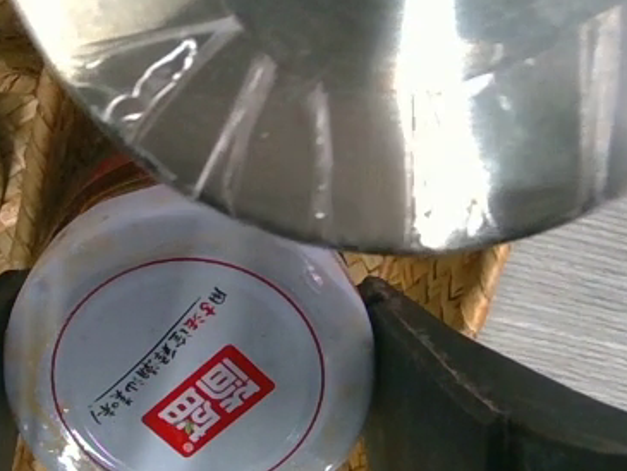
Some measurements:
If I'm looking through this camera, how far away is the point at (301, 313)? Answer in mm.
Somewhere near 124 mm.
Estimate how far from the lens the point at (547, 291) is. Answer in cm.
24.4 cm, roughly.
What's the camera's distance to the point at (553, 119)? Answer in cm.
It's about 6.0 cm away.
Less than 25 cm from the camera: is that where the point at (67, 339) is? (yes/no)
yes
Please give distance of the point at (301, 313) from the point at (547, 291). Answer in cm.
Straight line: 14.1 cm.
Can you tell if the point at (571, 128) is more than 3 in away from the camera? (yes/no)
no
